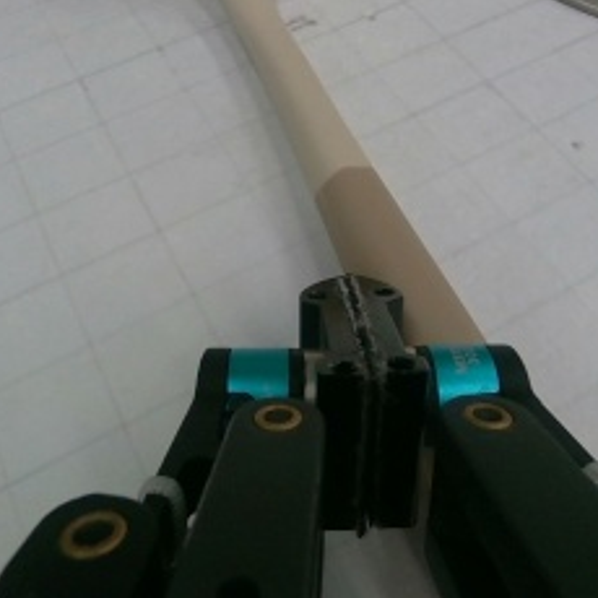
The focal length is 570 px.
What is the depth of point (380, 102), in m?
0.147
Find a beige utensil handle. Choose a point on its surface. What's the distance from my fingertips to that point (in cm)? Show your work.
Where the fingertips would meet: at (333, 338), depth: about 11.2 cm
Beige utensil handle: at (383, 250), depth: about 10.4 cm
Forward = object depth - fingertip depth = 10.4 - 11.2 = -0.8 cm
Right of the fingertips: about 0.9 cm
Down from the fingertips: about -1.7 cm
Total distance = sqrt(forward^2 + right^2 + down^2) = sqrt((-0.8)^2 + 0.9^2 + (-1.7)^2) = 2.1 cm
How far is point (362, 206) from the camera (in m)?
0.110
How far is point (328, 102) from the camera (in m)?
0.142
